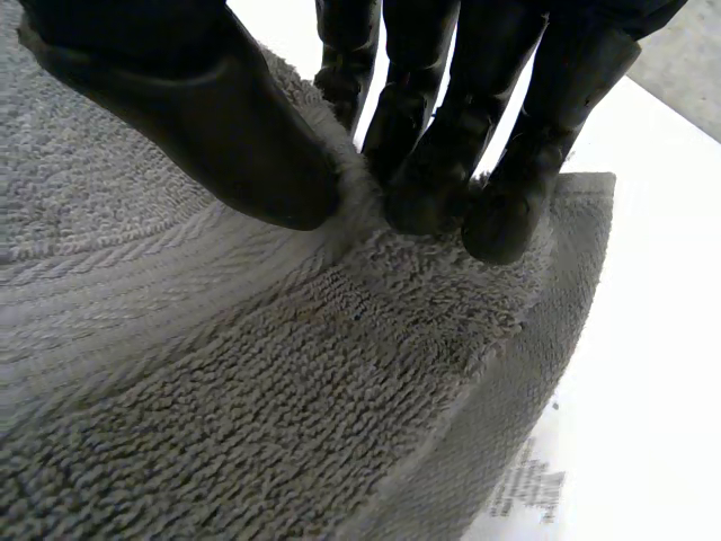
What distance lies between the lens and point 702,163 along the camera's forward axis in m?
0.392

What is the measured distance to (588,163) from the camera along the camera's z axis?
0.314m

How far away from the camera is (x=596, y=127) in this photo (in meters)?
0.363

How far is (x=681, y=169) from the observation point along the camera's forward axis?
0.360 m

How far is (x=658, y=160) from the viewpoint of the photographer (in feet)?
1.171

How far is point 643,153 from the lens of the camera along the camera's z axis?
355 millimetres
